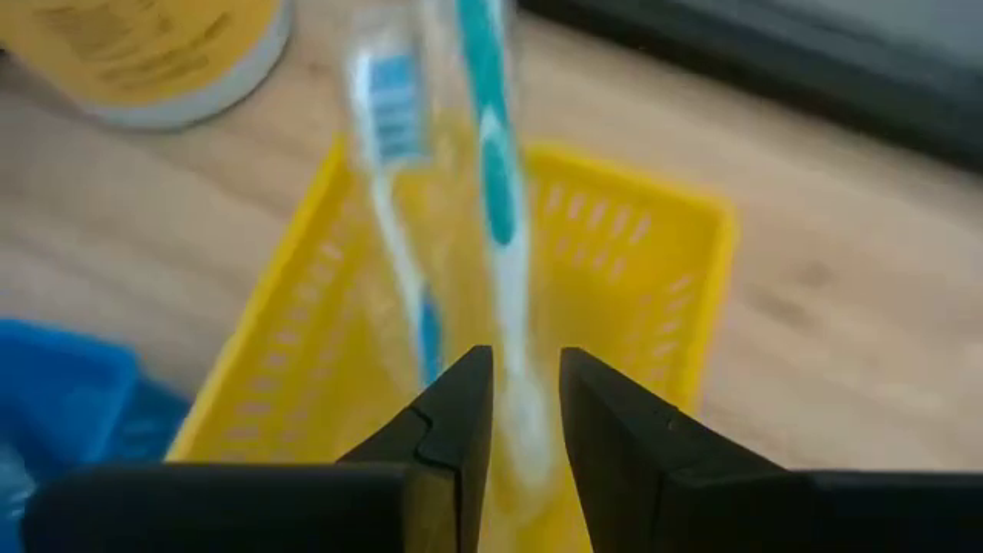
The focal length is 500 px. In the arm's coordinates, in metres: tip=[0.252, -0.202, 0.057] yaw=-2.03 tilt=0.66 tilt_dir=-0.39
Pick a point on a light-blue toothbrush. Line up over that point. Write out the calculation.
Light-blue toothbrush: at (524, 400)
Where the gripper would land: (531, 379)
Offset right in the image ≈ -0.002 m
Offset up in the image ≈ -0.005 m
Image right, in the arm's axes = (cos(yaw), sin(yaw)) = (cos(-2.03), sin(-2.03)) = (-0.443, -0.896)
Image up, in the arm's axes = (-sin(yaw), cos(yaw)) = (0.896, -0.443)
Move = offset right * image right + offset up * image up = -0.002 * (-0.443, -0.896) + (-0.005) * (0.896, -0.443) = (-0.004, 0.004) m
Target = tip + move = (0.252, -0.202) + (-0.004, 0.004) = (0.248, -0.198) m
Length of the move = sqrt((-0.004)^2 + 0.004^2) = 0.006 m
Lined up before moving (within 0.02 m)? 0.006 < 0.02, so yes
